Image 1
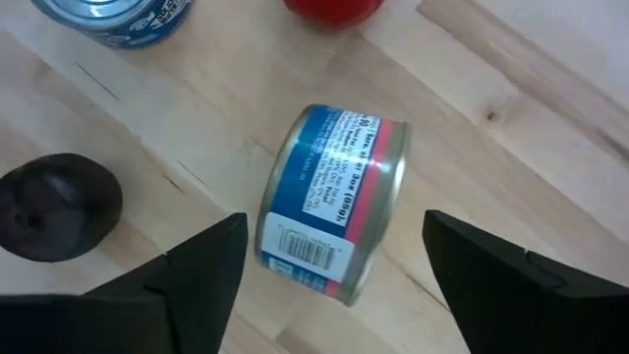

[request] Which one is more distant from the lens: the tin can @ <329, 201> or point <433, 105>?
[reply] point <433, 105>
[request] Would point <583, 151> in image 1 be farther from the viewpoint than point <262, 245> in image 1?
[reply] yes
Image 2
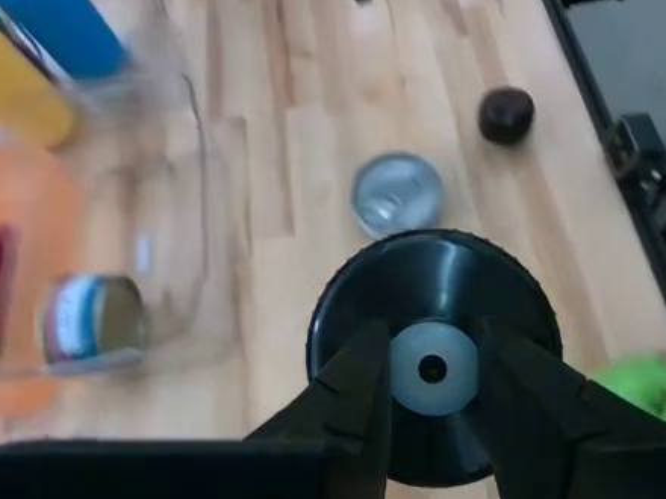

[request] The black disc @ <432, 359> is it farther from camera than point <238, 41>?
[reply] no
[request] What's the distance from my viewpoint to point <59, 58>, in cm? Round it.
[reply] 58 centimeters
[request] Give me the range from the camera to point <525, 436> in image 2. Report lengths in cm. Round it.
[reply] 7 centimeters
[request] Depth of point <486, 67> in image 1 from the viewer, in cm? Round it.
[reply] 18 centimeters
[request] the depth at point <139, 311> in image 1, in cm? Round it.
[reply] 5 centimeters
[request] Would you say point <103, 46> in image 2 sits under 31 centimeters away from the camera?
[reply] no
